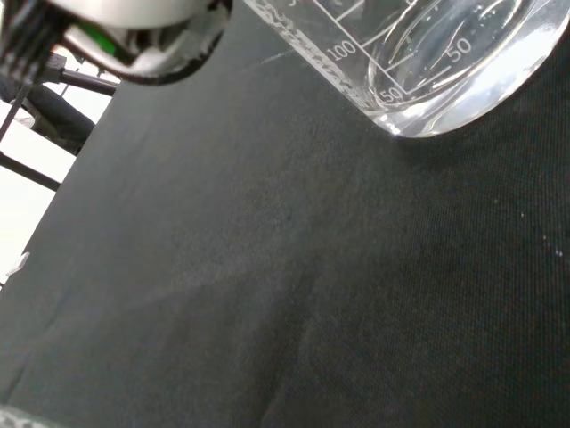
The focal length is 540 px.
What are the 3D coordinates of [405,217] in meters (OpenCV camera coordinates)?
(0.031, 0.001, 0.144)

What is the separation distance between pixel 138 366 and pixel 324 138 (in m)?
0.115

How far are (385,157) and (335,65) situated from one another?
0.111 feet

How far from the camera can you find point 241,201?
0.745 feet

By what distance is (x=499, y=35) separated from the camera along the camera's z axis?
0.137m

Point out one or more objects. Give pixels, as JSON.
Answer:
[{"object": "beaker", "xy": [428, 66]}]

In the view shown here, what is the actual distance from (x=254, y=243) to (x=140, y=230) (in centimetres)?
13.1

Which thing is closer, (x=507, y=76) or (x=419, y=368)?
(x=419, y=368)

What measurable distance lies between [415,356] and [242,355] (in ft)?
0.214

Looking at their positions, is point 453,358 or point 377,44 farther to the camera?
point 377,44

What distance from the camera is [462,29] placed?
0.137 metres

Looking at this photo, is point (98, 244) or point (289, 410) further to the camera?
point (98, 244)

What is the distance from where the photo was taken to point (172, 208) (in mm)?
288

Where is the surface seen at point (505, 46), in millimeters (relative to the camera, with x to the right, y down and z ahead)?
(54, -42, 137)

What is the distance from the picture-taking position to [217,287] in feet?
0.663

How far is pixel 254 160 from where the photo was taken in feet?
0.784

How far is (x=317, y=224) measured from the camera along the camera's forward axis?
0.174m

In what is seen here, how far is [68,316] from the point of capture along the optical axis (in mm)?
325
